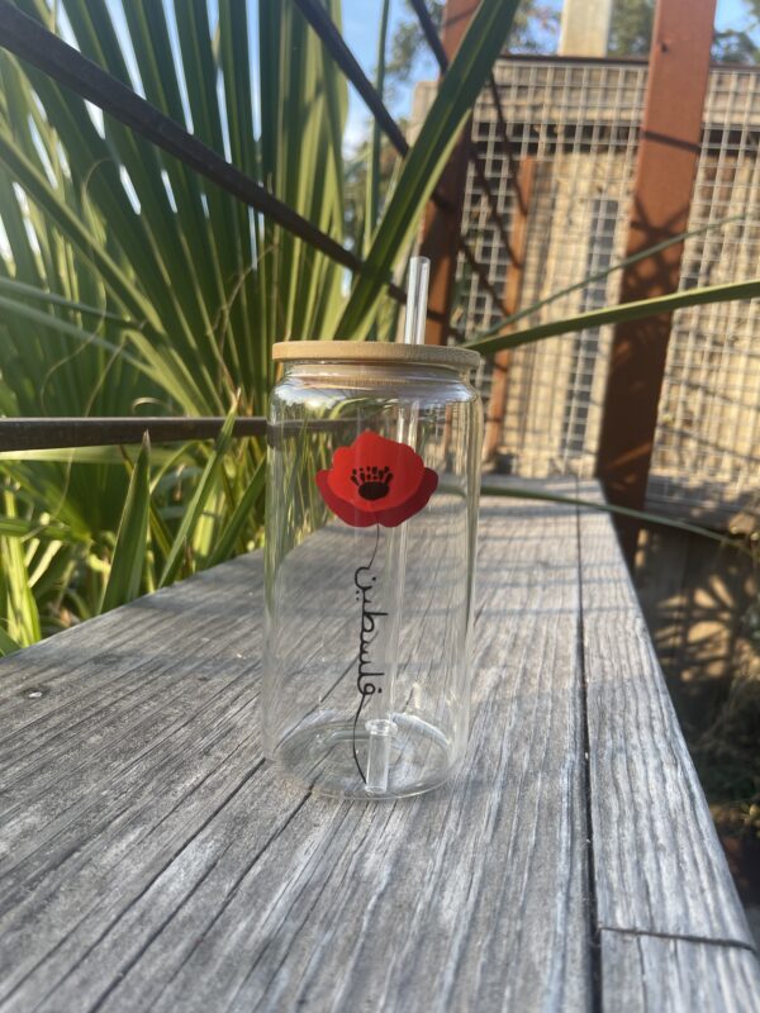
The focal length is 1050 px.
**Question:** Among the wooden lid seen at 374,353 and the clear glass tumbler, which one is larger lengthwise?
**Answer:** the clear glass tumbler

**Question:** How much does the glass straw measure along its longest side (centimetres)?
**Answer:** 18.6 centimetres

**Question:** What does the clear glass tumbler measure across (centimetres)?
**Answer:** 7.3 centimetres

